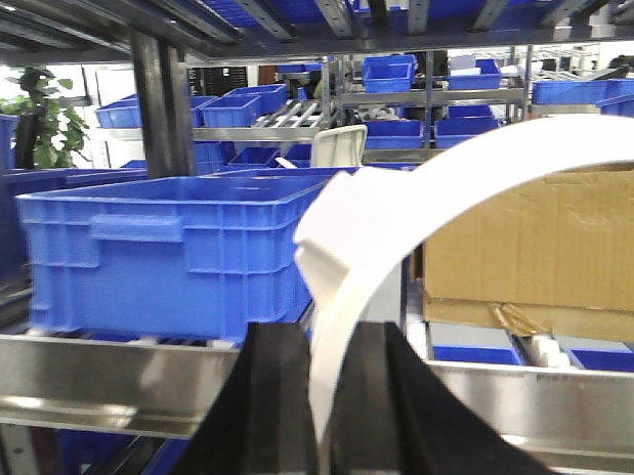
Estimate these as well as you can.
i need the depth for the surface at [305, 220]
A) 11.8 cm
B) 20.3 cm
A)
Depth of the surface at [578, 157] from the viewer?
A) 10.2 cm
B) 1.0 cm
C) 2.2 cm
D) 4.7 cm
A)
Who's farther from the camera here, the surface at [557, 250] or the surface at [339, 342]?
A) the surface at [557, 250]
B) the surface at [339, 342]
A)
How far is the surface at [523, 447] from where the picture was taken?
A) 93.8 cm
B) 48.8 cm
B)
